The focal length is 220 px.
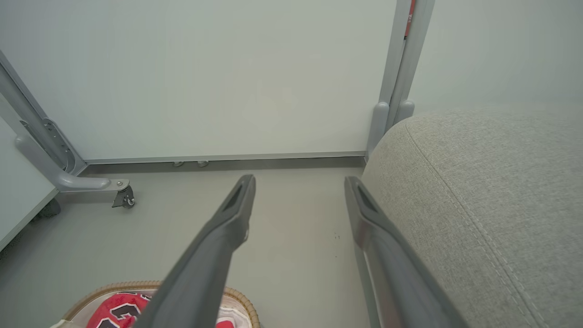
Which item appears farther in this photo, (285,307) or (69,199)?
(69,199)

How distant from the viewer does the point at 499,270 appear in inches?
6.64

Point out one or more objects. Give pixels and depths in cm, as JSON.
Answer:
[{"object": "seat", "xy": [492, 196], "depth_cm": 20.5}, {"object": "jersey", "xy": [113, 312], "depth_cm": 31.6}]

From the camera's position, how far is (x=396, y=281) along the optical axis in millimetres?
61

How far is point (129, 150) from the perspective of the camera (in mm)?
744

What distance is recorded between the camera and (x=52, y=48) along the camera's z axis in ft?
1.752

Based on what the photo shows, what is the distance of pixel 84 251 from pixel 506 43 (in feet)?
4.045

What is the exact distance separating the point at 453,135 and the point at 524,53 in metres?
0.515

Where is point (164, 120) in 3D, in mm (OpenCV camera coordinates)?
(-390, -183, 668)

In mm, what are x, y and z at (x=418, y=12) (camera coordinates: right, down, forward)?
(284, -380, 486)

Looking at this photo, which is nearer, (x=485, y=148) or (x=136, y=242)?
(x=485, y=148)

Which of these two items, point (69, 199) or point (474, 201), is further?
point (69, 199)

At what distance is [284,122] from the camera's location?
665 millimetres

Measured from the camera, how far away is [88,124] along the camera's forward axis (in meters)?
0.682

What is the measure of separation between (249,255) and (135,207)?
439 millimetres

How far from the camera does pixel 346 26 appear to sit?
19.86 inches

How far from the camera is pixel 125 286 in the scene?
0.358 meters

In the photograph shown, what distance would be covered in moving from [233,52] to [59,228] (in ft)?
2.486
